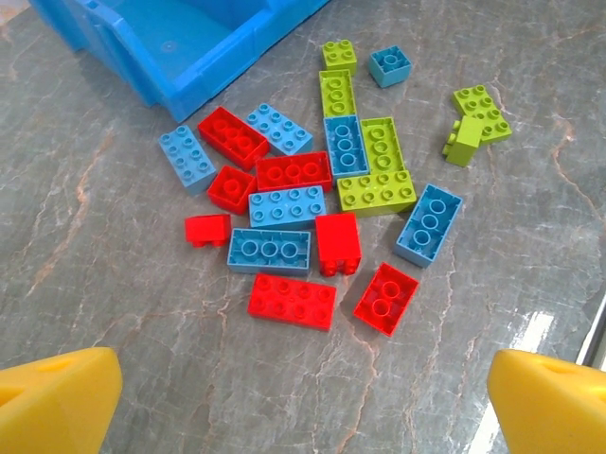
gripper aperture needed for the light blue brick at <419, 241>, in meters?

approx. 0.032 m

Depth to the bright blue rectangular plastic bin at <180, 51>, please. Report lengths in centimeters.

approx. 42.3 cm

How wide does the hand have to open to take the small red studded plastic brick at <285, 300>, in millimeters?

approx. 32 mm

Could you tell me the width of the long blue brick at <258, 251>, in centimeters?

approx. 3.5 cm

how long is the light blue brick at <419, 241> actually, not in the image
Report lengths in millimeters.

approx. 67 mm

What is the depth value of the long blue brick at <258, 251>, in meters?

approx. 0.298 m

